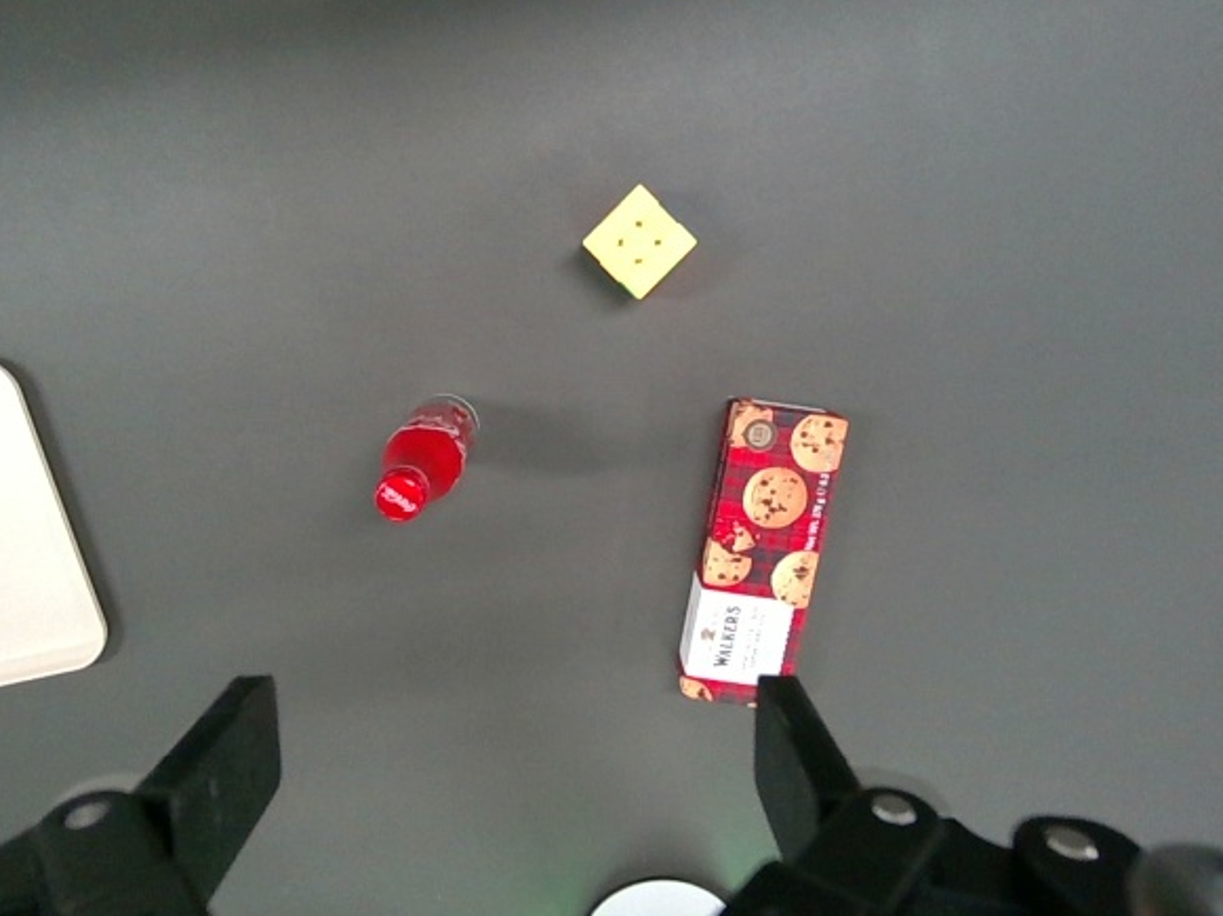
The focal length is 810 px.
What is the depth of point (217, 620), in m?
0.67
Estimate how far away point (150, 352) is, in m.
0.63
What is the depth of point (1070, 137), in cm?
59.1
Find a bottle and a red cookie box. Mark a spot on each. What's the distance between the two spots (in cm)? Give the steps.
Bottle: at (426, 453), depth ≈ 49.8 cm
Red cookie box: at (782, 453), depth ≈ 59.8 cm
Difference in the image plane ≈ 24.5 cm
Depth difference = 59.8 − 49.8 = 10.0 cm
Distance = √(difference in the image plane² + depth difference²) = √(24.5² + 10.0²) = 26.5 cm
